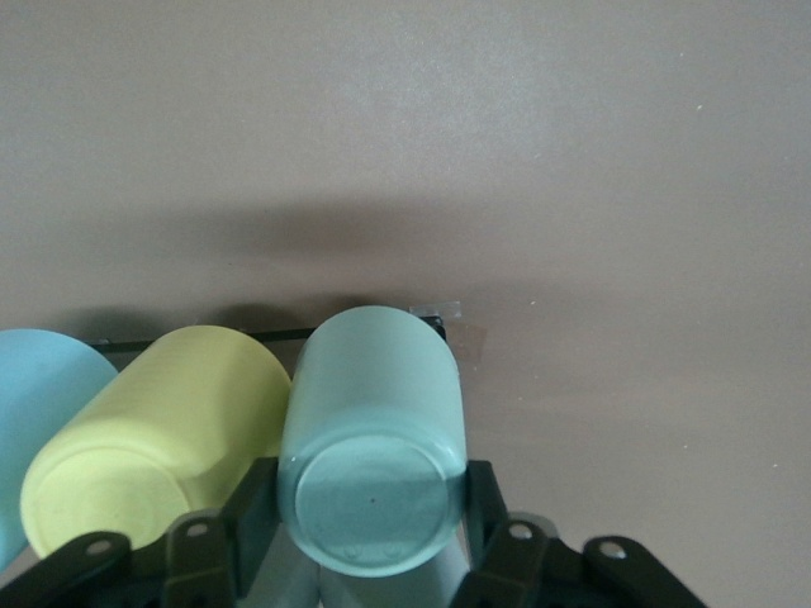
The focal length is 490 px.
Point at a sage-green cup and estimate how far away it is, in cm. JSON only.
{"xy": [370, 424], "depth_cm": 13.6}
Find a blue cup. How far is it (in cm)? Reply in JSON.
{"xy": [39, 399], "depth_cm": 16.7}
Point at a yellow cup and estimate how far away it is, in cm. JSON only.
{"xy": [159, 431], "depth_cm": 14.2}
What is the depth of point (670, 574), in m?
0.10
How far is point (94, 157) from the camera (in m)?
0.26
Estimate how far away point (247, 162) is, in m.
0.26
